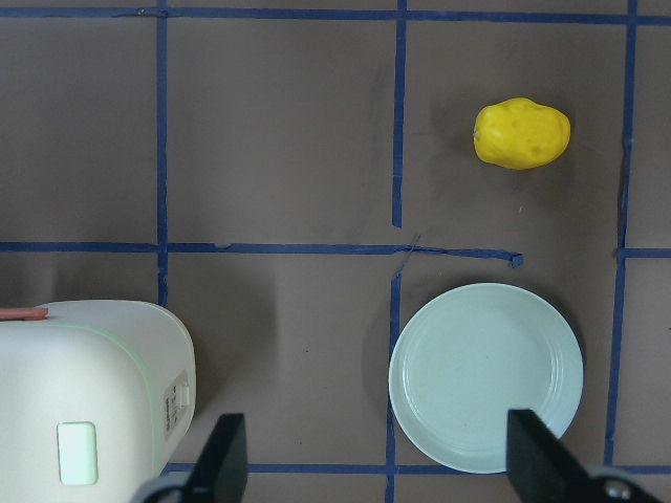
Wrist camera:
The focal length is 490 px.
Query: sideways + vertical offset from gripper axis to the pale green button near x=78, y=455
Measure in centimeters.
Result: left: 19 centimeters, down: 10 centimeters
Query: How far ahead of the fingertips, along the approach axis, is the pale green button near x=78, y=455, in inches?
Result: 6 inches
